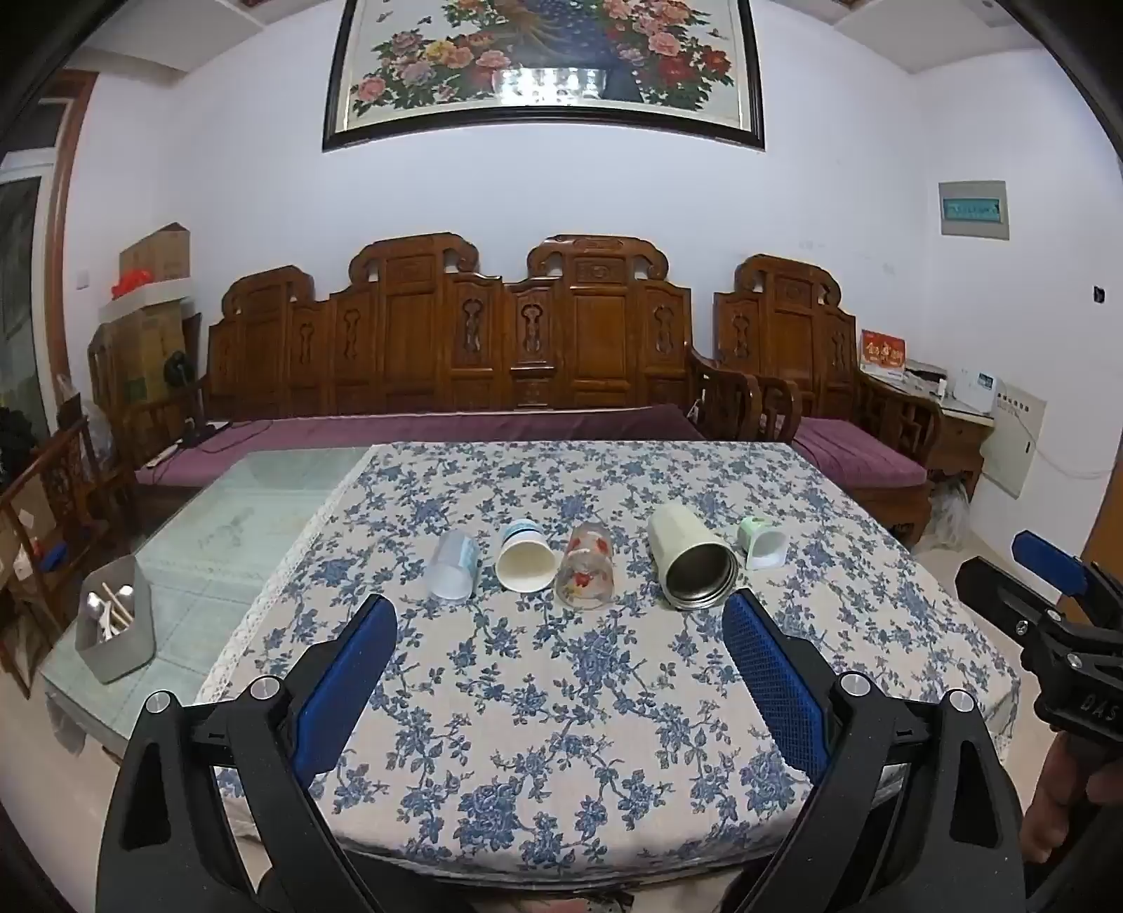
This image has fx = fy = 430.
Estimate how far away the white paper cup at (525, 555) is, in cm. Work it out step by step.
Actual size ≈ 7.0 cm
Edges: (498, 551), (558, 561)
Size in pixels = √((558 − 498)² + (561 − 551)²) = 61 px
Depth = focal length × actual size / size in pixels = 430 × 7.0 / 61 = 49.3 cm
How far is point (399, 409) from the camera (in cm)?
154.7
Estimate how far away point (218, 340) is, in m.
1.438
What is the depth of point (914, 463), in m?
1.116
